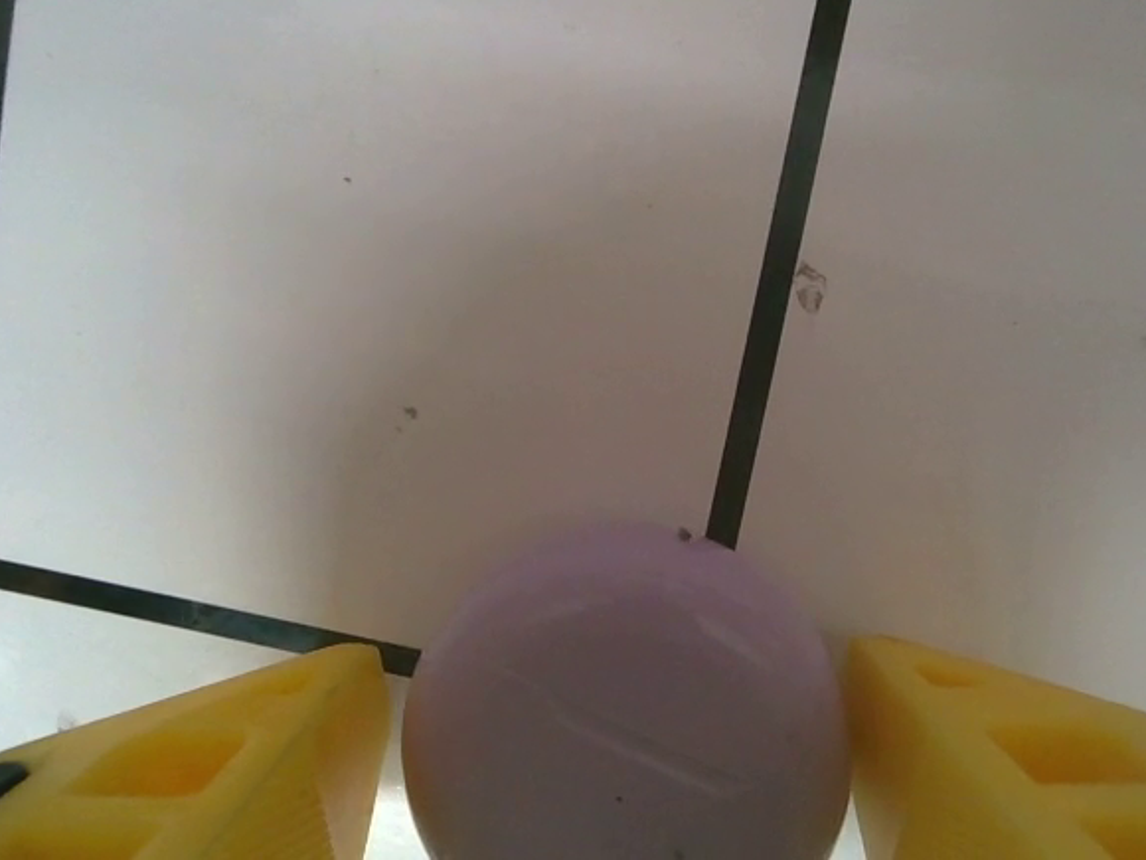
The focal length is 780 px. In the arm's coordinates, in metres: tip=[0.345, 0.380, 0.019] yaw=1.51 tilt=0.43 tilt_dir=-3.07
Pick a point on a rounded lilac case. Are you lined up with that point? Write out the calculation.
Rounded lilac case: at (625, 702)
Where the gripper would land: (611, 681)
Error right in the picture ~ 0.002 m
Error up in the picture ~ 0.003 m
Picture right, in the arm's axes = (cos(yaw), sin(yaw)) = (cos(1.51), sin(1.51)) = (0.061, 0.998)
Picture up, in the arm's axes = (-sin(yaw), cos(yaw)) = (-0.998, 0.061)
Move = error right * picture right + error up * picture up = 0.002 * (0.061, 0.998) + 0.003 * (-0.998, 0.061) = (-0.003, 0.002) m
Goal = tip + move = (0.345, 0.380) + (-0.003, 0.002) = (0.342, 0.382) m
Distance to move = sqrt((-0.003)**2 + 0.002**2) = 0.004 m
Lined up (within 0.02 m)? 0.004 < 0.02, so yes
